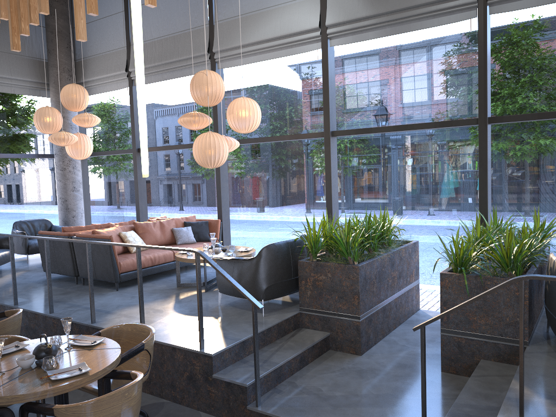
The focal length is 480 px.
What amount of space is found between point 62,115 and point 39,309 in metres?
5.29

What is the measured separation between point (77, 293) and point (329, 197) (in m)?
3.63

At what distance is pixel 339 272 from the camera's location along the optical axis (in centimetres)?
481

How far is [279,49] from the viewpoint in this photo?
718 cm

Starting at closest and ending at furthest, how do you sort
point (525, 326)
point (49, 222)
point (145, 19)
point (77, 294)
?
1. point (525, 326)
2. point (77, 294)
3. point (145, 19)
4. point (49, 222)

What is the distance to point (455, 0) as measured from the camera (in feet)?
18.7

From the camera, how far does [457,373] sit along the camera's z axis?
423 centimetres

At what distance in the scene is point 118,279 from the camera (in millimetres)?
6311

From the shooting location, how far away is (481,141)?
5.68m

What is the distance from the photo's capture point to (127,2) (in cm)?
890

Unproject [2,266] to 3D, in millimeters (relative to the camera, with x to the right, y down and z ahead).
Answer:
(-4847, 1029, 8487)

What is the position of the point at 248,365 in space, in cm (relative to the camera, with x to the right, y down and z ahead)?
(-26, 136, 417)

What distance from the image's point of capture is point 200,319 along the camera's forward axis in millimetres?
4065

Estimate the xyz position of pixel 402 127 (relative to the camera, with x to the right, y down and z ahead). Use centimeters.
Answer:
(161, -105, 625)

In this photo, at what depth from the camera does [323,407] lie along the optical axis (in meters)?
3.74

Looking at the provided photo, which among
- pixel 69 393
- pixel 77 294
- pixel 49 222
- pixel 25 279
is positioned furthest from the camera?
pixel 49 222

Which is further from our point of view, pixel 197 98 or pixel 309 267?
pixel 197 98

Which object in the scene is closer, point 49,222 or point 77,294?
point 77,294

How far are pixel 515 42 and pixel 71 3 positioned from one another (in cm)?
1563

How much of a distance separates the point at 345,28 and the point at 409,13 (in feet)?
2.90

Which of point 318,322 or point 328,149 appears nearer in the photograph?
point 318,322

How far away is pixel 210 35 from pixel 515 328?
6254 millimetres

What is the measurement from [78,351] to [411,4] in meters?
5.32
